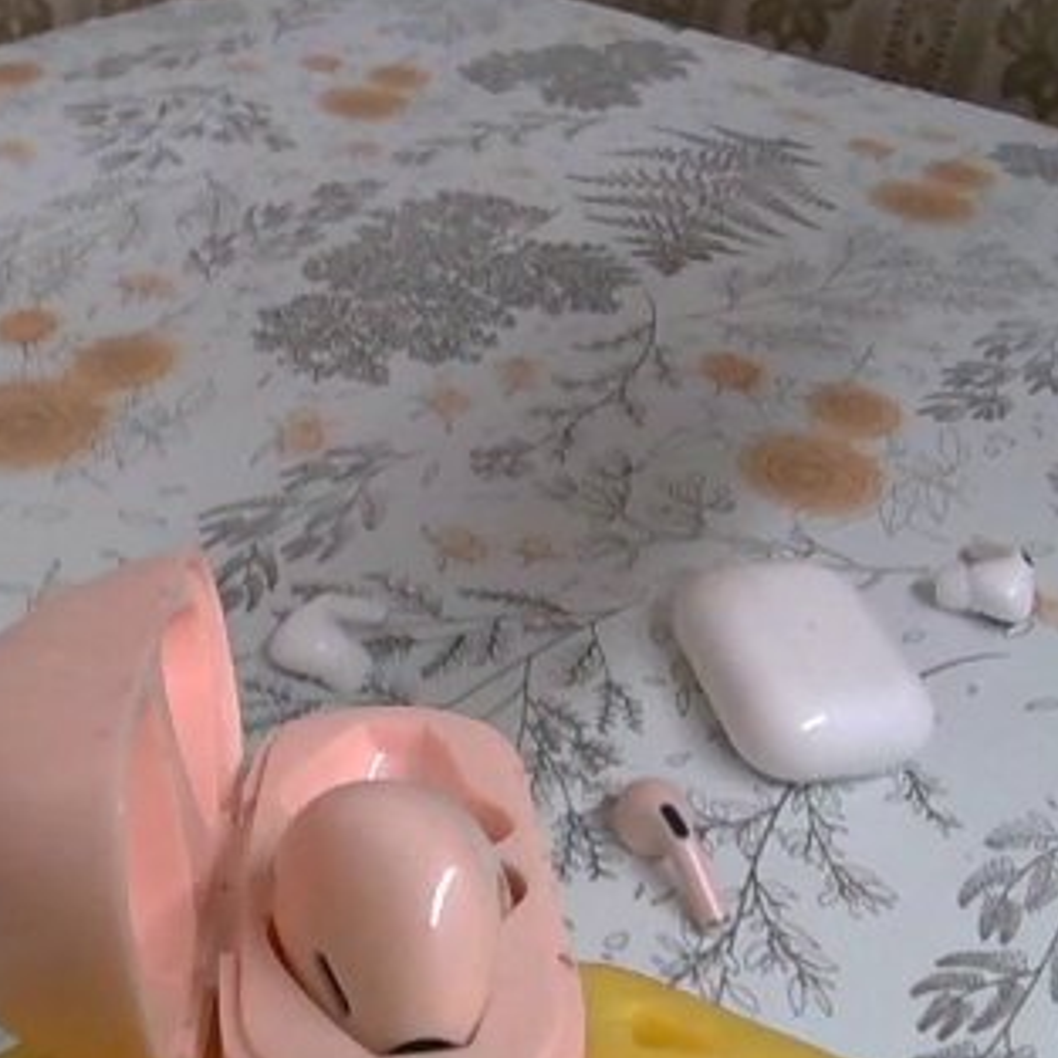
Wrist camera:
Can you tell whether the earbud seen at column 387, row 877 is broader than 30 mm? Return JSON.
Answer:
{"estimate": false}
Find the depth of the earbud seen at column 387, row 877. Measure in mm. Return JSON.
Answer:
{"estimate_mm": 69}
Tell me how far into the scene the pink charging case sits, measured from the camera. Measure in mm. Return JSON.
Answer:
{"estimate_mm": 63}
